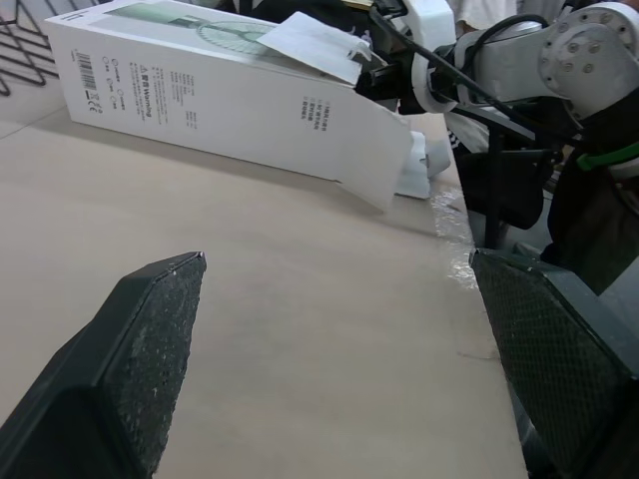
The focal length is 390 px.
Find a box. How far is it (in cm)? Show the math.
Pixel: (172, 72)
Opposite edges: (50, 37), (412, 140)
Span in the image = √((412 − 50)² + (140 − 37)²) = 376 px
Physical span ≈ 28.1 cm
Distance from the camera = focal length × physical span / span in the image = 390 × 28.1 / 376 = 29.1 cm
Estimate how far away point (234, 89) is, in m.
0.304
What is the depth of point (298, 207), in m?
0.308
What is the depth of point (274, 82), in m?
0.297
